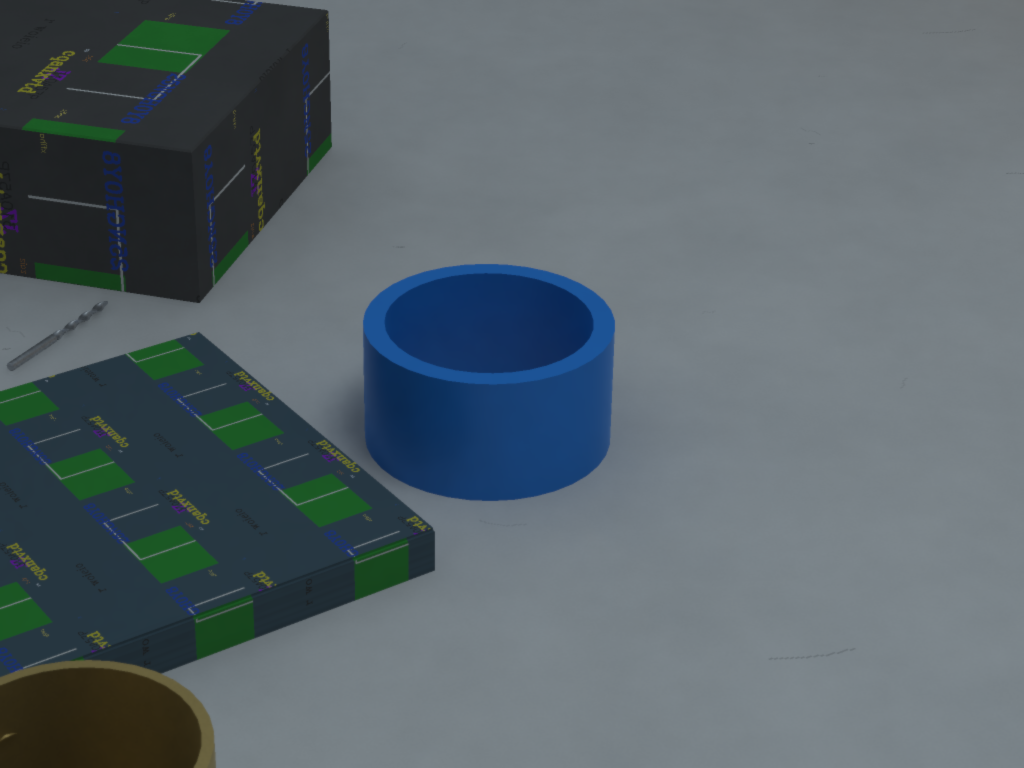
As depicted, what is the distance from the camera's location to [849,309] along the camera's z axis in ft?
3.202

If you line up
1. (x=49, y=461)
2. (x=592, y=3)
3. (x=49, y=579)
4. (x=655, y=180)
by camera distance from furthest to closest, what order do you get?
(x=592, y=3) → (x=655, y=180) → (x=49, y=461) → (x=49, y=579)

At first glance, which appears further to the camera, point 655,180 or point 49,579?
point 655,180

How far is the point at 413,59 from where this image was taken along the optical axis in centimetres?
120.1

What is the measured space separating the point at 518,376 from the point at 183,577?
0.454 feet

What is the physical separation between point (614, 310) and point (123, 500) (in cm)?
24.7

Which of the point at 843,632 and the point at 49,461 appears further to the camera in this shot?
the point at 49,461

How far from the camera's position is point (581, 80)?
1.181 metres

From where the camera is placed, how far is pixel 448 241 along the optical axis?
1.024 meters

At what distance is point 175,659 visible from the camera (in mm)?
756

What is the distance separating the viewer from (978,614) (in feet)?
2.593

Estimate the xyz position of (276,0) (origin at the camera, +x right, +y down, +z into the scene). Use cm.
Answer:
(-12.6, -20.5, 127.0)

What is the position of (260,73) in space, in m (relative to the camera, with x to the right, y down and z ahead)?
(-0.107, -0.132, 1.006)

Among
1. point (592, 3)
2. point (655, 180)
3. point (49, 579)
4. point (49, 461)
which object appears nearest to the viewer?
point (49, 579)

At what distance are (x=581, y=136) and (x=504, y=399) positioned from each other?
323mm

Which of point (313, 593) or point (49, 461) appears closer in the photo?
point (313, 593)

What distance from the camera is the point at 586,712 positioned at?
74.1 cm

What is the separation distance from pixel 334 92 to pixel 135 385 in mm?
322

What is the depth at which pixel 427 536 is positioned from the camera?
0.799 meters

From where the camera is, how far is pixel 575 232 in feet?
3.391

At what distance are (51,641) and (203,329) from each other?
0.236 m

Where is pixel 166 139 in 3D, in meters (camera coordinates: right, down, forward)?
(-0.138, -0.097, 0.946)

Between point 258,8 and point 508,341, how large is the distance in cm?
25.1
